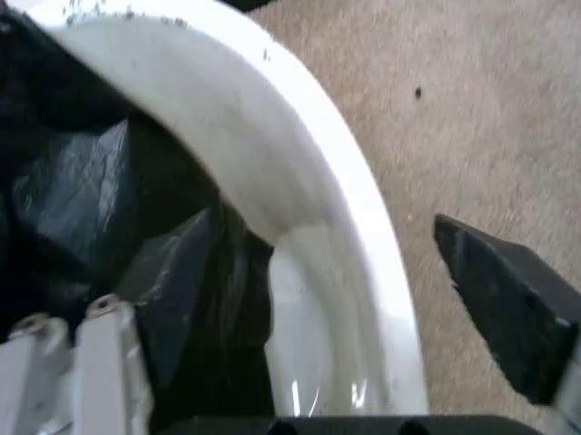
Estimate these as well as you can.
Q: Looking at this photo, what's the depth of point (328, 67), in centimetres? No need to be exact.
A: Roughly 42 centimetres.
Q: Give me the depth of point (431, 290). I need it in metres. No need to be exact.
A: Roughly 0.33 metres.
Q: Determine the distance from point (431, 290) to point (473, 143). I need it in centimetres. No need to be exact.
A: Roughly 15 centimetres.
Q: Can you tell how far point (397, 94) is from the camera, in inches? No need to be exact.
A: Roughly 16 inches.
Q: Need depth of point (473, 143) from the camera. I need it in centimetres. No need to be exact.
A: Roughly 36 centimetres.
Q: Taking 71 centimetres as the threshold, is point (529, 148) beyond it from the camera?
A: Nope.
